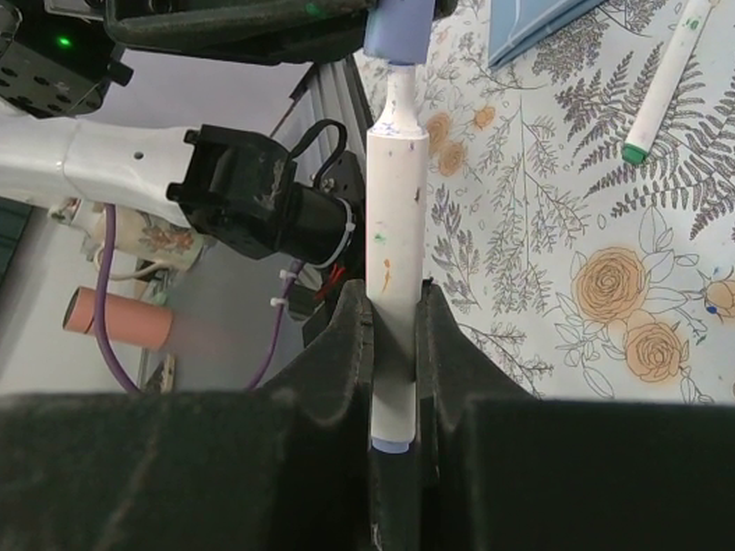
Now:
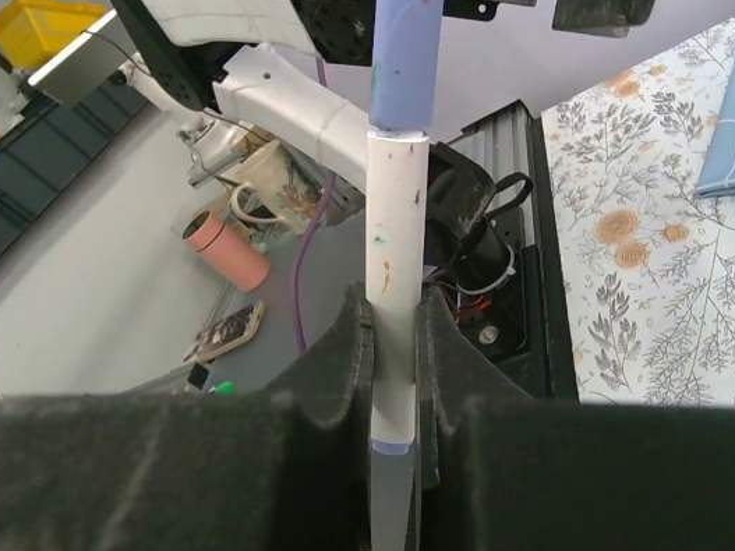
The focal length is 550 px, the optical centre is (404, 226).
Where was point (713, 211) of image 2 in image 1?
[511, 77]
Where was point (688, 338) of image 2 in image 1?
[517, 226]
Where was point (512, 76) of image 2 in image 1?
hidden
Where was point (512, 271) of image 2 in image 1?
[352, 226]
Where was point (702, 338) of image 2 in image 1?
[529, 220]
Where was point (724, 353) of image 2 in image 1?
[551, 228]
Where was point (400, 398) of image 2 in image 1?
moved
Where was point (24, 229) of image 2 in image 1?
out of view
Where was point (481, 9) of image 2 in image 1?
moved
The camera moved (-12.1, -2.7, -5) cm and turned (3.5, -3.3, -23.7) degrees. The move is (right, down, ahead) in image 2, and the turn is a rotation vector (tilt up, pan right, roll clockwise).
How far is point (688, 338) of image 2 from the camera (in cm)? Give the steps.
Match in image 1: (517, 226)
Lens distortion: small
With the camera's turn undone = (517, 226) rotated by (-3.5, 3.3, 23.7) degrees = (533, 312)
Disparity in x = 533 − 688 = -155 px
Pixels from centre = 533 − 404 = 129 px
Depth = (focal length × move right − pixels from centre × move ahead) ÷ disparity = (550 × (-12.1) − 129 × (-5)) ÷ (-155) = (-6655 − (-645)) ÷ (-155) = -6010 ÷ (-155) = 38.8 cm
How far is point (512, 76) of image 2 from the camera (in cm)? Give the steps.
Match in image 1: hidden, so can't triangulate
Depth by eye ≈ 73.4 cm
